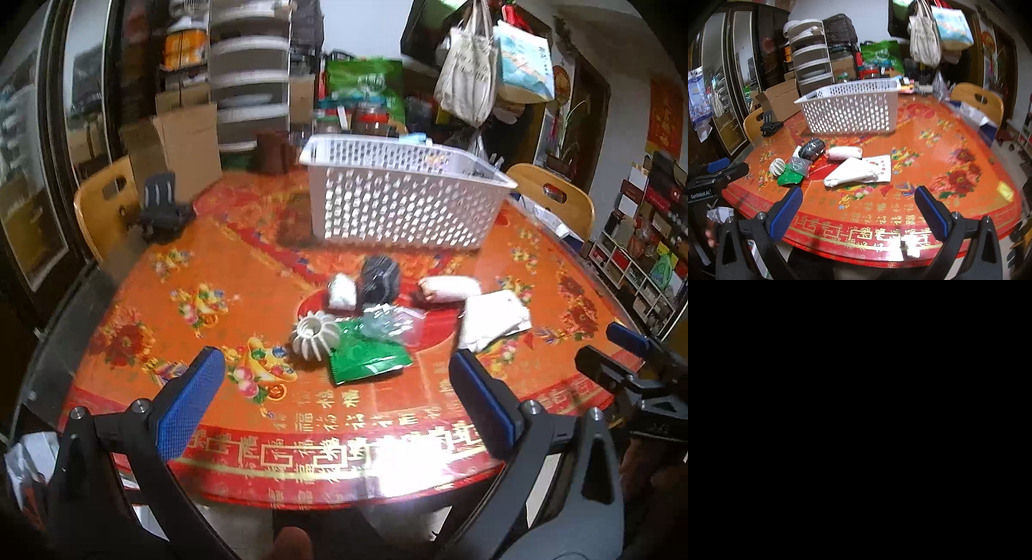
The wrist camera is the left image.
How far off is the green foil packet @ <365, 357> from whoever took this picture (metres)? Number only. 0.216
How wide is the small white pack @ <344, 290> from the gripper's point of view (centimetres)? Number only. 2.9
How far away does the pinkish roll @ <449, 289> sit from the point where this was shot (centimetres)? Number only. 26.9
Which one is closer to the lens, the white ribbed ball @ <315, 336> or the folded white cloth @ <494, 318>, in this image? white ribbed ball
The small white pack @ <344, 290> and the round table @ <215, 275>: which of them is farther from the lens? round table
